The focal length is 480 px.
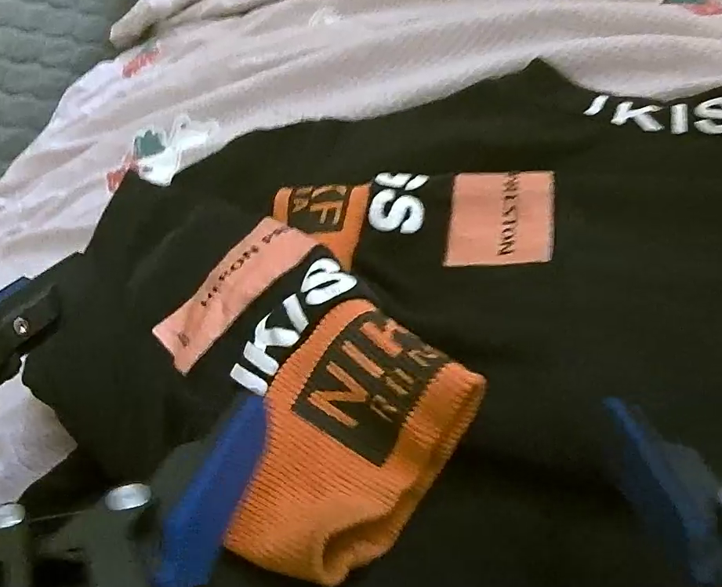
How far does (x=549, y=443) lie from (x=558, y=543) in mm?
29

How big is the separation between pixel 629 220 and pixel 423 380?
102 mm

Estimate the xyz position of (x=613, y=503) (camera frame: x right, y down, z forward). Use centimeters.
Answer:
(6.6, 5.8, 10.8)

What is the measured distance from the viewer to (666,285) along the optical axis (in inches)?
5.47

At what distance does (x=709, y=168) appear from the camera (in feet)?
0.511

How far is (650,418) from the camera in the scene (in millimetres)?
118

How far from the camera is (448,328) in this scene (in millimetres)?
161

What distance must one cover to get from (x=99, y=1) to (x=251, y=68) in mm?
459

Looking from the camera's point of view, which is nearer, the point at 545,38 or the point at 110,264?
the point at 110,264

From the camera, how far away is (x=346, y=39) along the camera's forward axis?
0.331m

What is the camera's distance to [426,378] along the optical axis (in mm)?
128

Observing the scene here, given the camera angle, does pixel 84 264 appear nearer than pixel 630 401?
No

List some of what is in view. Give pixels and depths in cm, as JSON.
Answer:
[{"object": "orange ribbed cuff", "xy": [361, 454], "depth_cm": 13.2}]

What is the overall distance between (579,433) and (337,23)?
377mm

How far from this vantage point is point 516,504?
4.69 inches

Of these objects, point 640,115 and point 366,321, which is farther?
point 640,115

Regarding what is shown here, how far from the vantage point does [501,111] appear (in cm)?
21.5

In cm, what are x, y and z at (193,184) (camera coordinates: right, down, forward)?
(-10.1, -6.3, 26.9)
